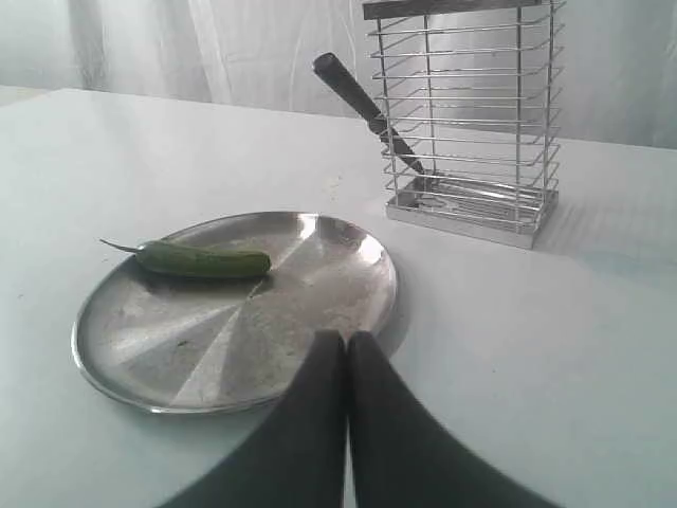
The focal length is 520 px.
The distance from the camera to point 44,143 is 93.7 centimeters.
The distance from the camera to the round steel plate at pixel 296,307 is 44.0 centimeters.
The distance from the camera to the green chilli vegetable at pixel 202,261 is 47.8 centimeters.
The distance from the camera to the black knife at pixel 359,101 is 49.0 centimeters.
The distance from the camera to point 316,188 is 66.1 centimeters.
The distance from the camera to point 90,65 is 132.7 centimeters.
